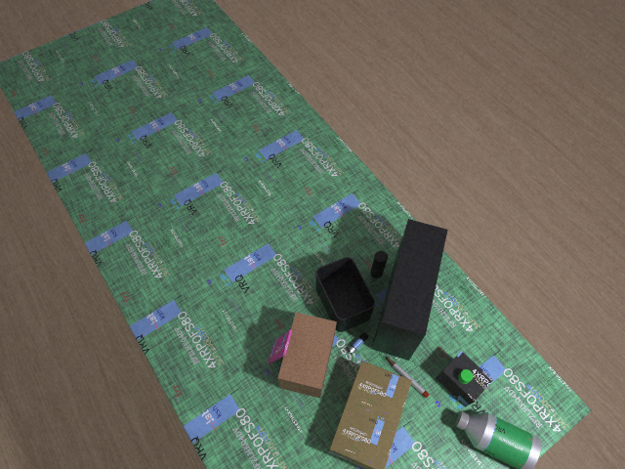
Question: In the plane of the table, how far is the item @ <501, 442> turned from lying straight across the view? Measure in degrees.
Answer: 26

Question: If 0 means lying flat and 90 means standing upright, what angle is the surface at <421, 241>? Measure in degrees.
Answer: 0

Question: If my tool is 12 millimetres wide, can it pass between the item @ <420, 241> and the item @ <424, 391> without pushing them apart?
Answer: no

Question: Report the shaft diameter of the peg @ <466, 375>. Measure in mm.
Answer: 22

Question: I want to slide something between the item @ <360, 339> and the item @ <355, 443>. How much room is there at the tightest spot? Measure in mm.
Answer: 29

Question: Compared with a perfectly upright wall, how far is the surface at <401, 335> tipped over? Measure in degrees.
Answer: 0

